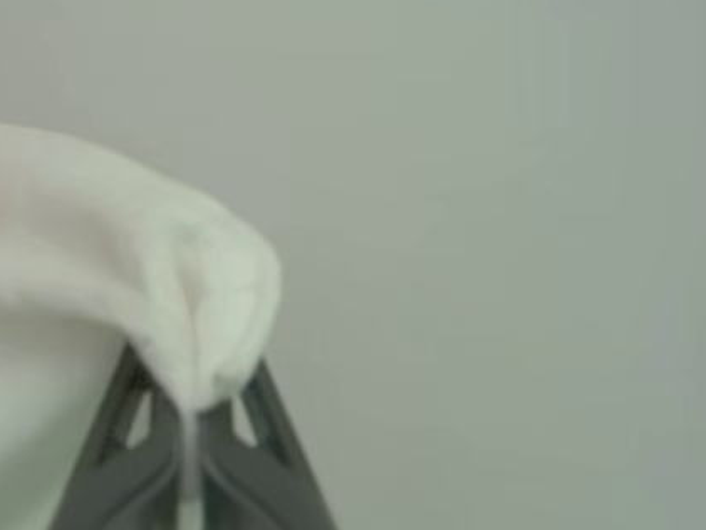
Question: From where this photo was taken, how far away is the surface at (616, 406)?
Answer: 270 mm

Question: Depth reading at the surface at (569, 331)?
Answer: 261 mm

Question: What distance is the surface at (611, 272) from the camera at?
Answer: 254 mm

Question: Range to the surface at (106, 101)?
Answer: 236 mm

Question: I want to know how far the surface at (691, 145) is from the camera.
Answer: 241 mm

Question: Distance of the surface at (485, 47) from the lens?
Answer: 232 mm

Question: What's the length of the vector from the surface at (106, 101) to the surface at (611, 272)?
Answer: 154 mm

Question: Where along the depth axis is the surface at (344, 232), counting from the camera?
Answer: 251 mm

